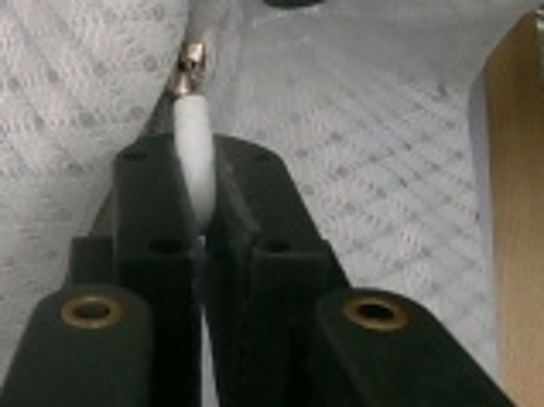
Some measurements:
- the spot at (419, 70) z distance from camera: 19.8 cm.
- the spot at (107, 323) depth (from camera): 7.2 cm.
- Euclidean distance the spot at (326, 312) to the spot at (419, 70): 13.4 cm.
